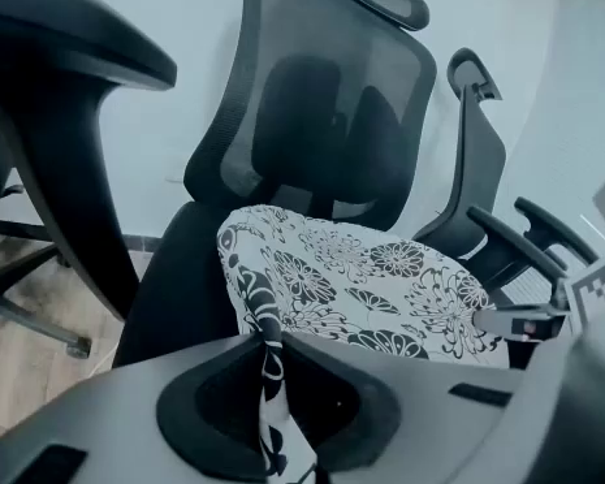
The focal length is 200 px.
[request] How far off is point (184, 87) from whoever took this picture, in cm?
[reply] 37.1 cm
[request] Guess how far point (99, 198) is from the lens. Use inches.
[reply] 3.7 in
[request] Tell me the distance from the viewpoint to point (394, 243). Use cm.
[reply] 31.3 cm
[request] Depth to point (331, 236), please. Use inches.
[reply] 11.1 in
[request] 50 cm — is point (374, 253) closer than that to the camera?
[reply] yes
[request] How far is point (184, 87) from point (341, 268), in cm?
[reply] 57.1 cm
